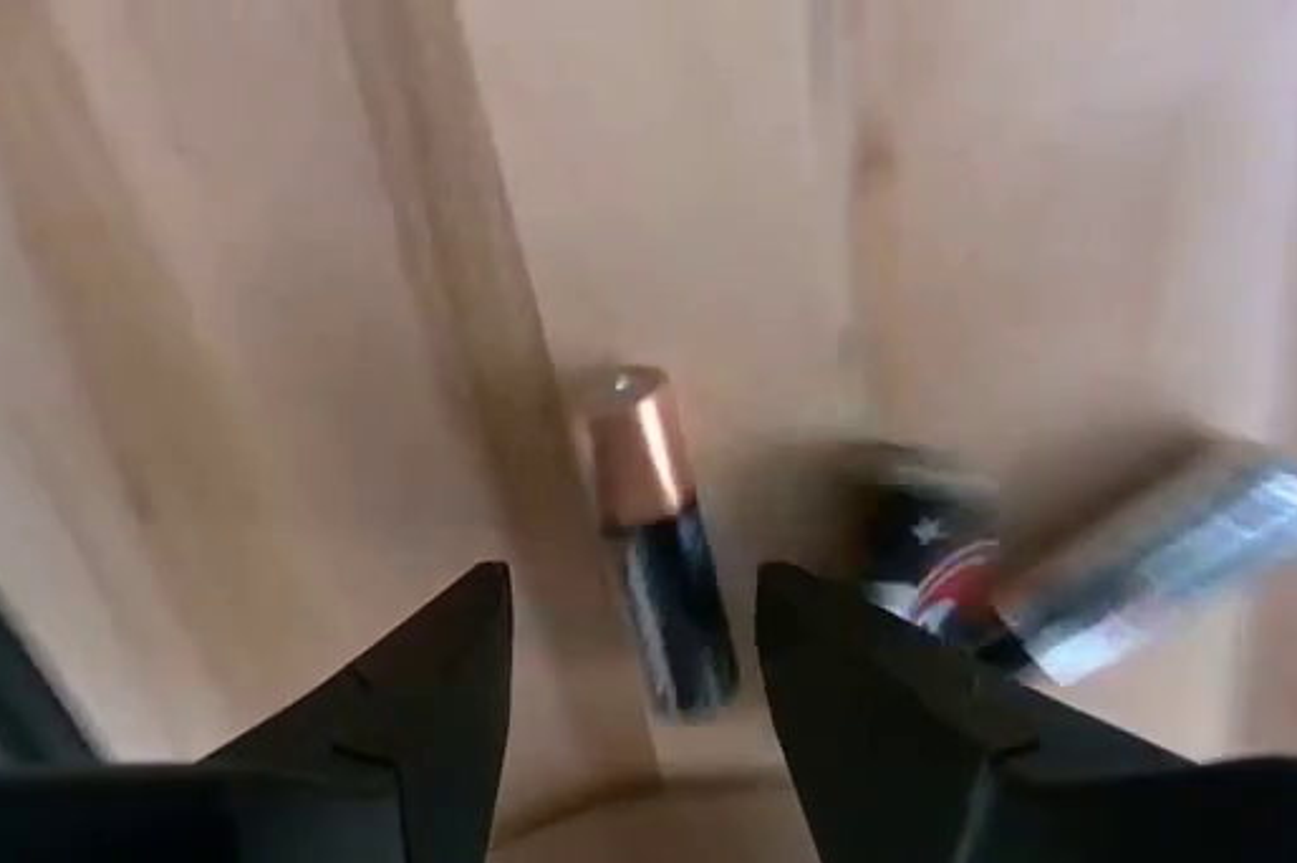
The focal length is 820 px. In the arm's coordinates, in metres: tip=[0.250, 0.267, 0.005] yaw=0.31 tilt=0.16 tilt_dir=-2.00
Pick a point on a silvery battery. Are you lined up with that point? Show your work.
Silvery battery: at (1124, 561)
Where the gripper would land: (646, 577)
Gap right in the picture ≈ 0.062 m
Gap up in the picture ≈ 0.006 m
Picture right, in the arm's axes = (cos(yaw), sin(yaw)) = (cos(0.31), sin(0.31)) = (0.952, 0.305)
Picture up, in the arm's axes = (-sin(yaw), cos(yaw)) = (-0.305, 0.952)
Move = gap right × picture right + gap up × picture up = 0.062 × (0.952, 0.305) + 0.006 × (-0.305, 0.952) = (0.057, 0.025) m
New position = tip + move = (0.250, 0.267) + (0.057, 0.025) = (0.307, 0.292) m
Length of the move = √(0.057² + 0.025²) = 0.062 m
Lined up (within 0.02 m)? 0.062 ≥ 0.02, so no
